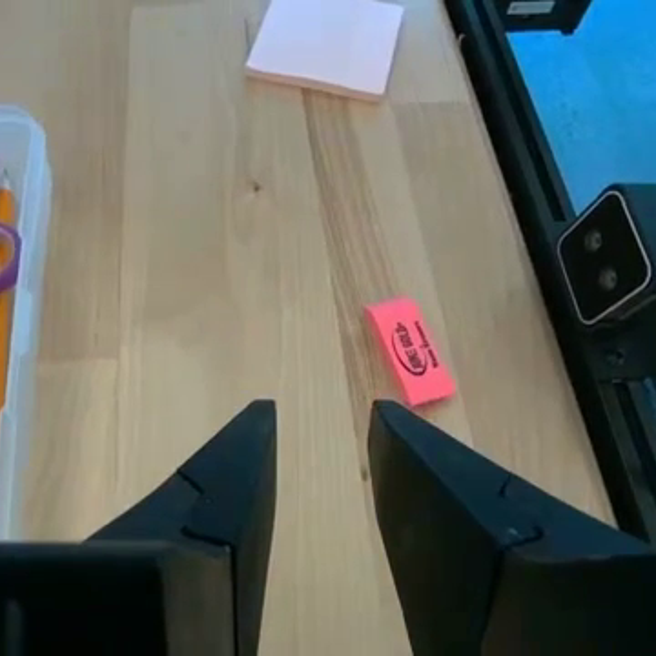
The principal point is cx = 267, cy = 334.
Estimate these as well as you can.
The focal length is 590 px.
Provide the 3D position vector of the tiny pink eraser in the camera's frame, axes x right, y down, z forward, in centimeters.
Answer: (5.5, -0.5, 24.9)
